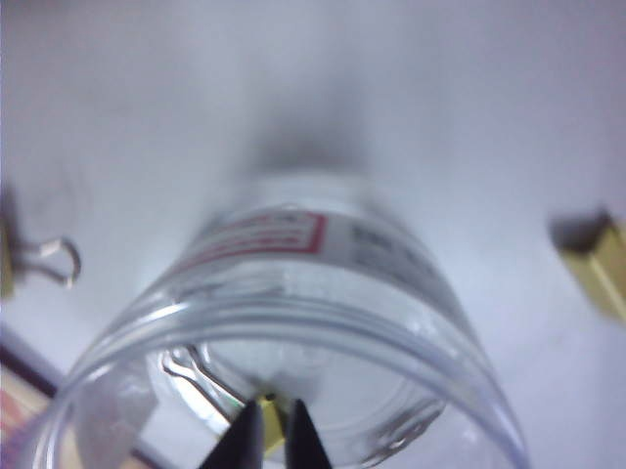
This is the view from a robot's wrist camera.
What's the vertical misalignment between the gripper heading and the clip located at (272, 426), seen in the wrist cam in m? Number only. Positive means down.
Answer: 0.044
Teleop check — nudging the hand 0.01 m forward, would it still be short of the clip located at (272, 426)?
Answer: Yep
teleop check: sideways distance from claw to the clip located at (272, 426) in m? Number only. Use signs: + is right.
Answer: -0.007
